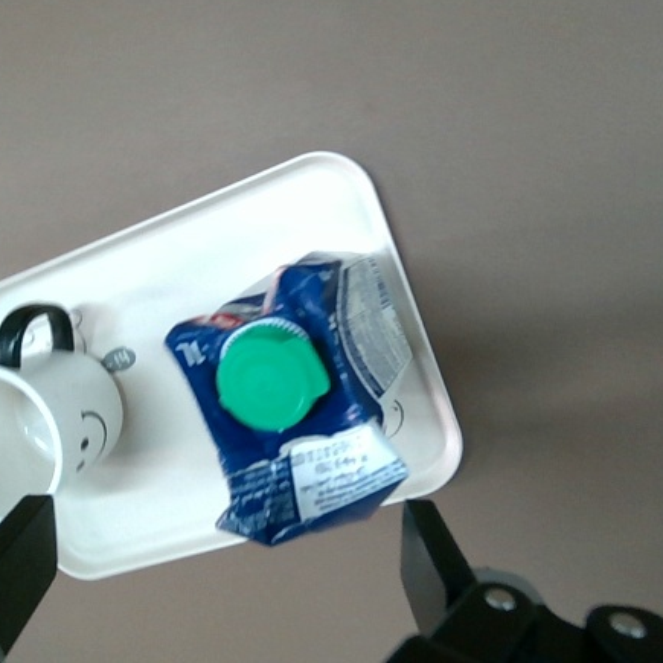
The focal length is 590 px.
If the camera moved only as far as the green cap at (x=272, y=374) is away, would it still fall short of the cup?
Yes
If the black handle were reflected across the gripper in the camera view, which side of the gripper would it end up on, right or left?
Right
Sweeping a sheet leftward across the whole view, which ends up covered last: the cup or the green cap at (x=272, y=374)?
The cup
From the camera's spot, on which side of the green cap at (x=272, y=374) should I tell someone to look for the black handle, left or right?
Left
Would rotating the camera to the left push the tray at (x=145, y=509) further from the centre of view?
No
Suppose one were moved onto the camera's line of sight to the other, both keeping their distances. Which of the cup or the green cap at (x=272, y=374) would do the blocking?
The green cap
